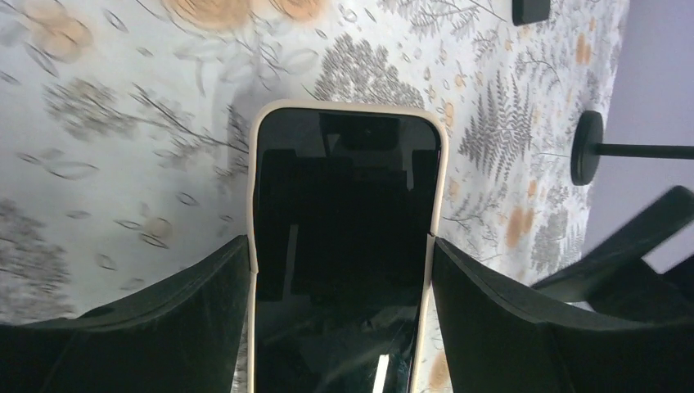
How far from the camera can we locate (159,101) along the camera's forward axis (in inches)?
4.74

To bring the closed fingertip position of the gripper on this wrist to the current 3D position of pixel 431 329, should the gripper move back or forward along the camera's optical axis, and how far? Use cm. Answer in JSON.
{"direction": "forward", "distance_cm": 13.7}

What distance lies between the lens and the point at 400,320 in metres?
0.146

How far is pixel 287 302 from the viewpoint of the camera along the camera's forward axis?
141 mm

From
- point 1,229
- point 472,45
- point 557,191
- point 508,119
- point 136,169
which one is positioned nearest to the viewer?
point 1,229

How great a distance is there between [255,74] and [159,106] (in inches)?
1.60

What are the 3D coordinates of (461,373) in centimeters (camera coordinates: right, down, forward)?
(3.4, 5.3, 10.6)

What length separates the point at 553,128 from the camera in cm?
42.7

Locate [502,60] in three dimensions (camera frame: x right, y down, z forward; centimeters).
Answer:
(13.1, -11.9, 29.9)

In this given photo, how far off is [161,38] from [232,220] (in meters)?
0.071

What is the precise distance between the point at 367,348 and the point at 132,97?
0.129m

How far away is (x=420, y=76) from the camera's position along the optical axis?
221mm

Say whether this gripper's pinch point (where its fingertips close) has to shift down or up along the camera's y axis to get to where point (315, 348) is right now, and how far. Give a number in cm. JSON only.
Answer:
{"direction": "down", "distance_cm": 4.3}

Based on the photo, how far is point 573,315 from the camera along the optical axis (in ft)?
0.231

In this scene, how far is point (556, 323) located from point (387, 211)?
0.081m

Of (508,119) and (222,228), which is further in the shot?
(508,119)

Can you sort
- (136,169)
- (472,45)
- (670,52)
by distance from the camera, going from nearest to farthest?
(136,169), (472,45), (670,52)

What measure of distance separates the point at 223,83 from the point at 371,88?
0.279ft

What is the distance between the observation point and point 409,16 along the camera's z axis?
20.6cm

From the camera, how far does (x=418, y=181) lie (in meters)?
0.136

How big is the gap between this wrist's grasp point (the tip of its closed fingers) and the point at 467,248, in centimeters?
19.2

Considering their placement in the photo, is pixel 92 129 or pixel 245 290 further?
pixel 245 290

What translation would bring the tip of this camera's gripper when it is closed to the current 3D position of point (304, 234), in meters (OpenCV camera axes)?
(-0.015, -0.005, -0.013)

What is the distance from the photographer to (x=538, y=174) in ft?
1.358

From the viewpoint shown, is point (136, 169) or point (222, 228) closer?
point (136, 169)

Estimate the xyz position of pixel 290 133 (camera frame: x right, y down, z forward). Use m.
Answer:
(-0.021, -0.024, 0.129)

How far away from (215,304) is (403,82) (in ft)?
0.540
